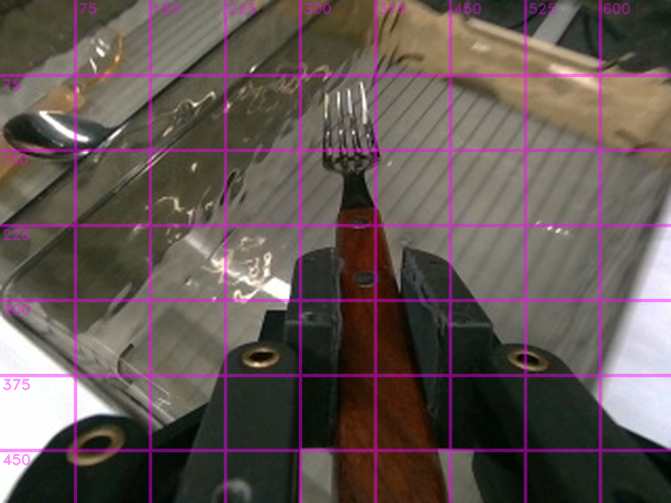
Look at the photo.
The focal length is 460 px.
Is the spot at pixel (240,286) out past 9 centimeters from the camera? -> yep
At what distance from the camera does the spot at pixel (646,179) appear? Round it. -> I'd say 23 centimeters.
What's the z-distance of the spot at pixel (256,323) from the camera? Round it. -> The depth is 21 centimeters.
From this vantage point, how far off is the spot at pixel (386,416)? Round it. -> About 7 centimeters.
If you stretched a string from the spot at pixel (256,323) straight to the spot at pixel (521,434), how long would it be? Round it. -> Just about 16 centimeters.
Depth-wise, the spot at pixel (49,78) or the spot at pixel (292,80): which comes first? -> The spot at pixel (292,80), I think.
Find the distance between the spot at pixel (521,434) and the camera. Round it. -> Somewhere near 6 centimeters.
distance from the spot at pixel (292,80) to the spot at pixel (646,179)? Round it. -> Straight line: 18 centimeters.
